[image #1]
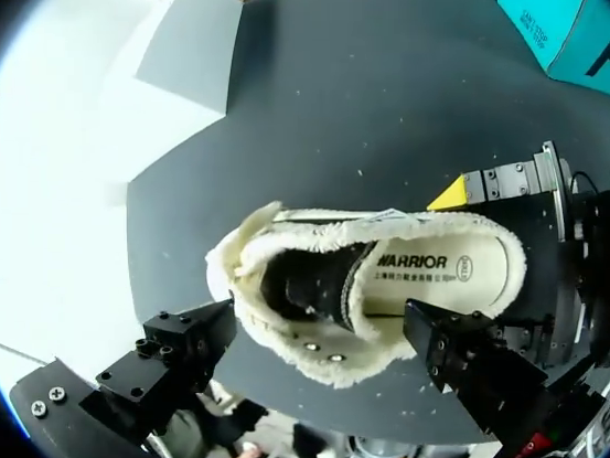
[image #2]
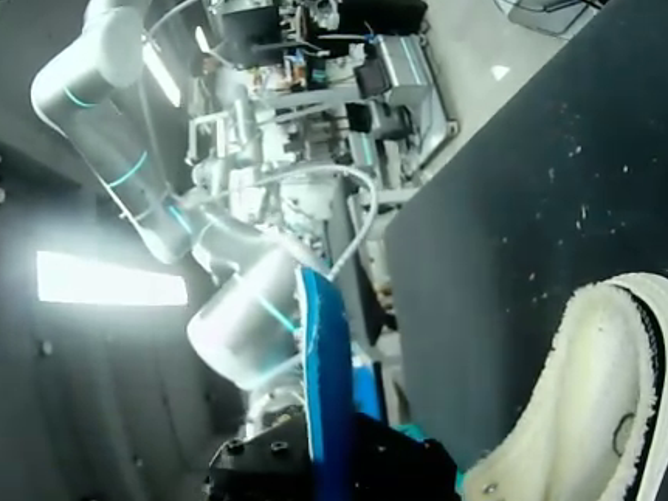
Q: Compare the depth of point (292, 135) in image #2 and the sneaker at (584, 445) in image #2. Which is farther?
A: point (292, 135) in image #2
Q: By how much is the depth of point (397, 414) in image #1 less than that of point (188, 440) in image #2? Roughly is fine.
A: 343 cm
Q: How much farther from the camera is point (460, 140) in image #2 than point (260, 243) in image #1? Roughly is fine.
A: 147 cm
